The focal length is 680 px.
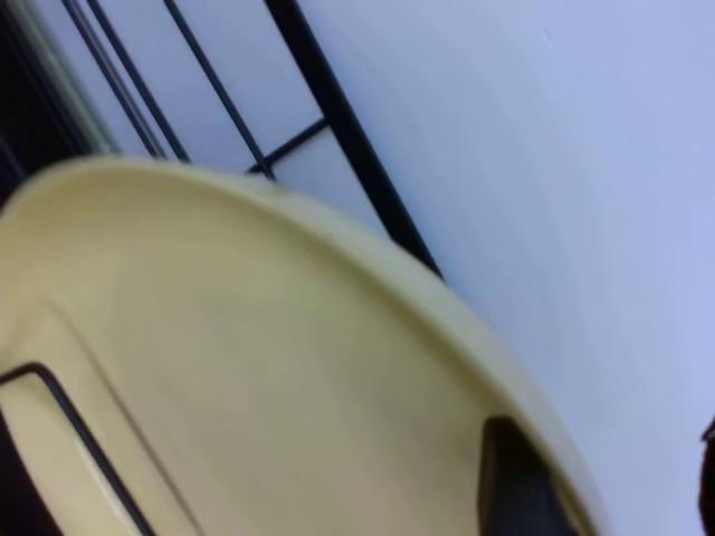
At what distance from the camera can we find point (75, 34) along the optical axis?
30.0cm

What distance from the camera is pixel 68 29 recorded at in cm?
30.1
